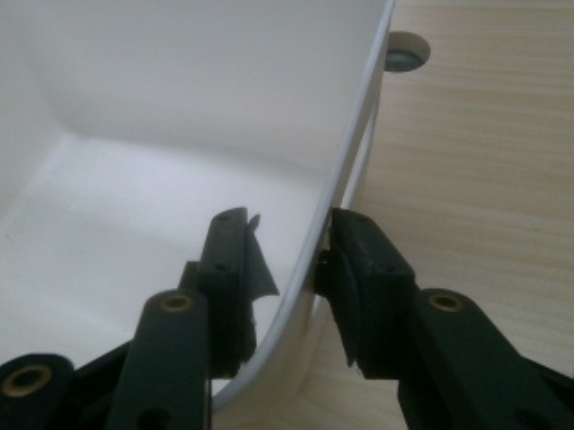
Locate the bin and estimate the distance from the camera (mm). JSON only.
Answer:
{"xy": [144, 115], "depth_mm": 278}

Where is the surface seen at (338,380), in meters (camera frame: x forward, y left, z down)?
(0.205, -0.026, 0.086)

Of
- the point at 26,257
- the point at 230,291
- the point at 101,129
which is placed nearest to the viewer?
the point at 230,291

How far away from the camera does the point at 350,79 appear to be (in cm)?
21.5

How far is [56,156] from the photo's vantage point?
11.18 inches

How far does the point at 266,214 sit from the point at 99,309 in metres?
0.119

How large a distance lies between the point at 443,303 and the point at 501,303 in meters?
0.171

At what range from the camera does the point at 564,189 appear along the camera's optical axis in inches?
9.71

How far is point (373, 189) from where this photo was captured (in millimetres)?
258

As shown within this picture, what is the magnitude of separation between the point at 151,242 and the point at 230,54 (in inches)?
5.03

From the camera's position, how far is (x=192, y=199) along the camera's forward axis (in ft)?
0.857

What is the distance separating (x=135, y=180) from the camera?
0.273 meters

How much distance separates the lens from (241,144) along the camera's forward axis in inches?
10.67

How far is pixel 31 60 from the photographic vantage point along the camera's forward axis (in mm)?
252

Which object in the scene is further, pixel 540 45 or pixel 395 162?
pixel 540 45

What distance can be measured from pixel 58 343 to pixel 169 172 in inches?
5.10

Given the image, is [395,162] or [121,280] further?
[395,162]

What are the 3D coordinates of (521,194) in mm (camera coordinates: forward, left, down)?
(247, -141, -12)
